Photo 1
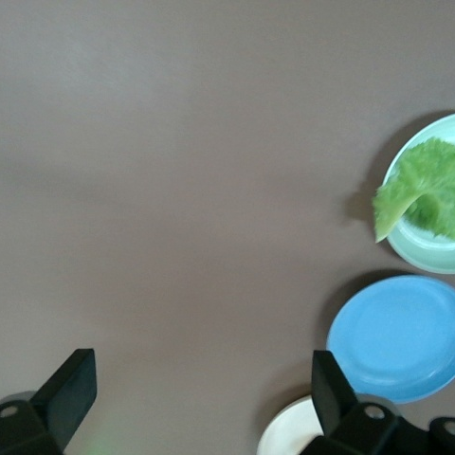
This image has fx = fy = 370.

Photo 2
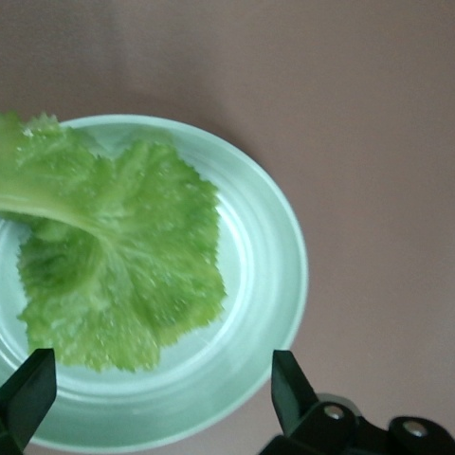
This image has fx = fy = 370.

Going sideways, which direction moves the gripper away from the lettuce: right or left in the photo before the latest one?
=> Left.
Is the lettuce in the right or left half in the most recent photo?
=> Left.
